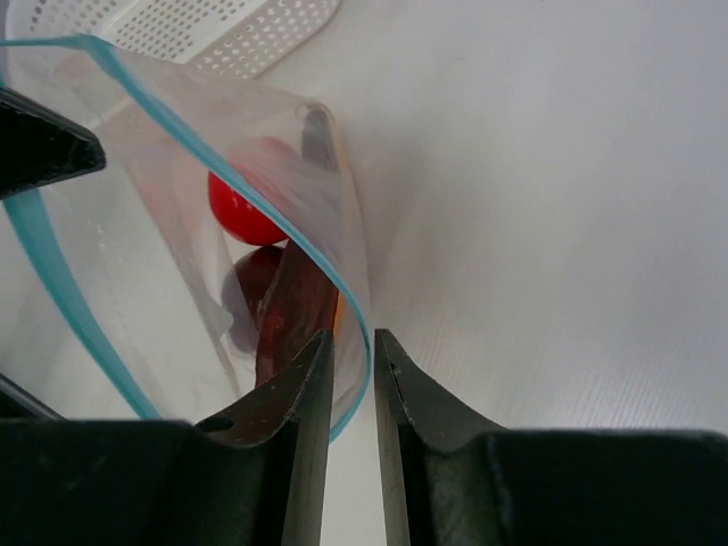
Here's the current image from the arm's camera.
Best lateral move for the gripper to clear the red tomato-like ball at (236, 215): right.
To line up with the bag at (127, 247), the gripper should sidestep left.
